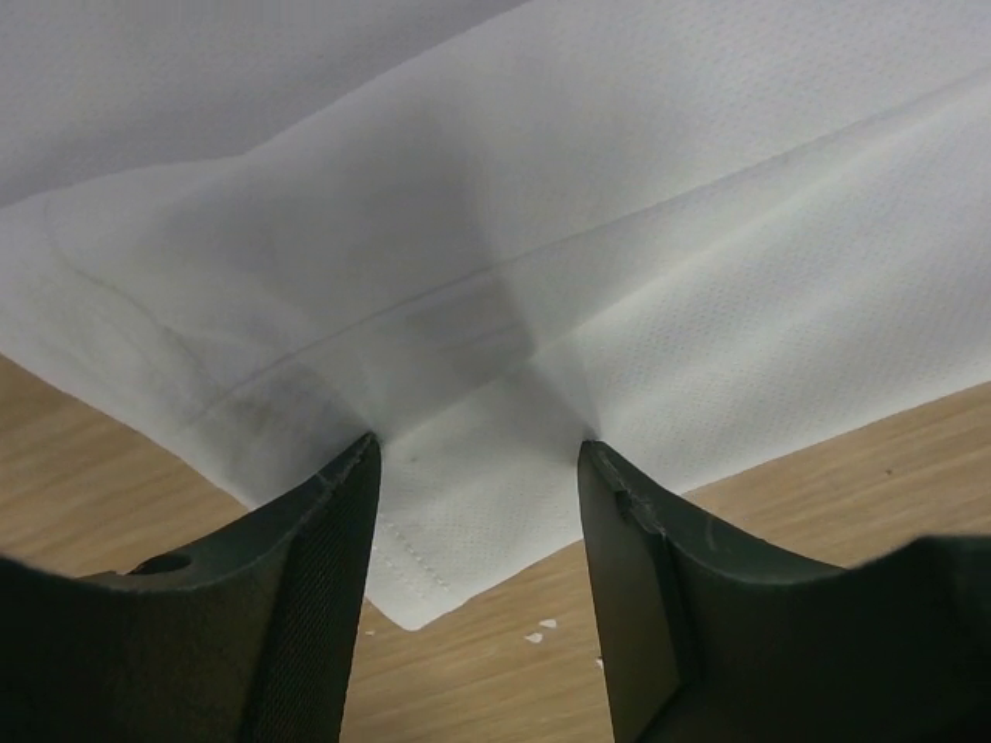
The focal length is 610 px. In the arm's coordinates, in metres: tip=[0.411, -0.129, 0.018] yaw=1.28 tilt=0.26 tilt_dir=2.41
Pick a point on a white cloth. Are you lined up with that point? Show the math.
White cloth: at (490, 232)
Going straight down, the gripper lands at: (481, 439)
Error right in the image ≈ 0.003 m
Error up in the image ≈ 0.054 m
Image right, in the arm's axes = (cos(yaw), sin(yaw)) = (cos(1.28), sin(1.28)) = (0.287, 0.958)
Image up, in the arm's axes = (-sin(yaw), cos(yaw)) = (-0.958, 0.287)
Move = error right · image right + error up · image up = 0.003 · (0.287, 0.958) + 0.054 · (-0.958, 0.287) = (-0.051, 0.018) m
New position = tip + move = (0.411, -0.129) + (-0.051, 0.018) = (0.360, -0.111) m
Distance to move = √((-0.051)² + 0.018²) = 0.054 m
Lined up (within 0.02 m)? 0.054 ≥ 0.02, so no
